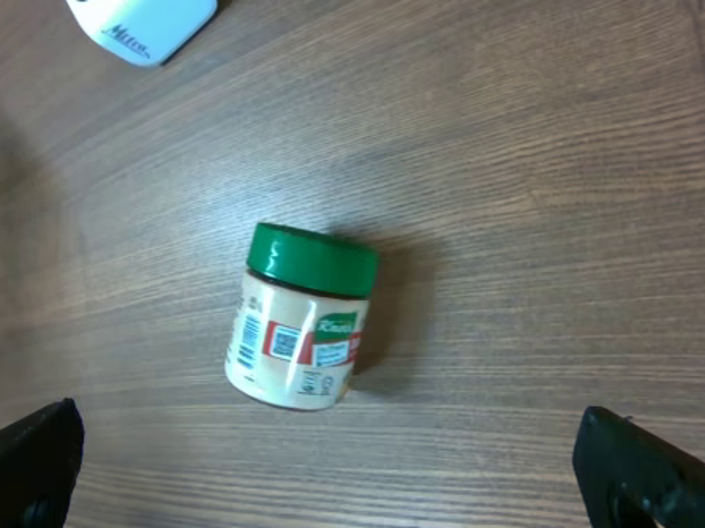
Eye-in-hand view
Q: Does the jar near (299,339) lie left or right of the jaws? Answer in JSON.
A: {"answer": "left"}
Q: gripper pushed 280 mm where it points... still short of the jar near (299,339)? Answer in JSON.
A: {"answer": false}
